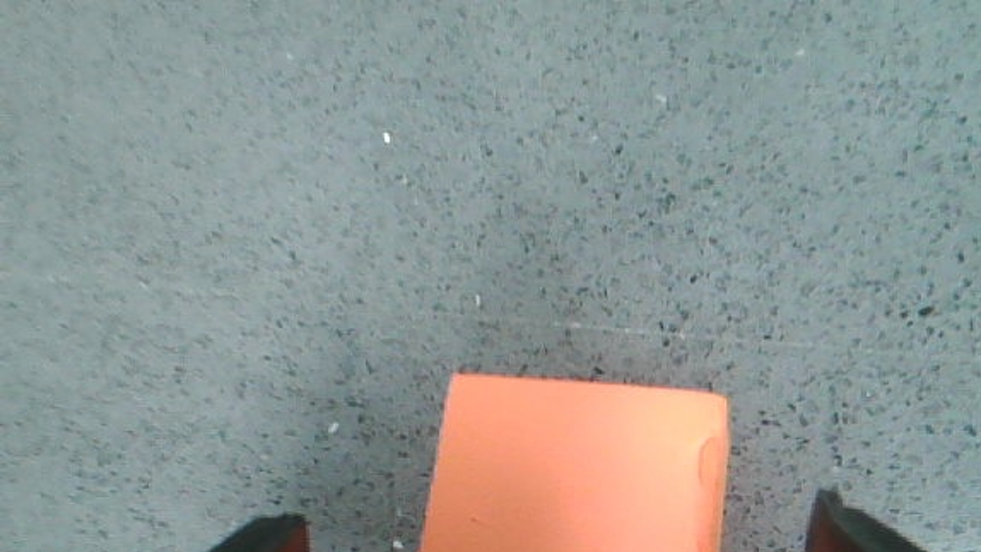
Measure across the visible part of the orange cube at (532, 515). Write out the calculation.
True span ~ 6.2 cm
Endpoints: (429, 499), (717, 544)
Span in pixels = sqrt((717 - 429)**2 + (544 - 499)**2) = 291 px
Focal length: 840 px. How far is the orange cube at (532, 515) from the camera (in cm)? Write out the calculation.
Depth = focal length * true span / span in pixels = 840 * 6.2 / 291 = 17.9 cm
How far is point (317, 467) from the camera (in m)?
0.253
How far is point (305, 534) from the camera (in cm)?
10.7
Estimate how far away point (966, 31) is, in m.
0.252
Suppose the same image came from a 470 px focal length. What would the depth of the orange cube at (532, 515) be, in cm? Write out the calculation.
Depth = focal length * true span / span in pixels = 470 * 6.2 / 291 = 10.0 cm
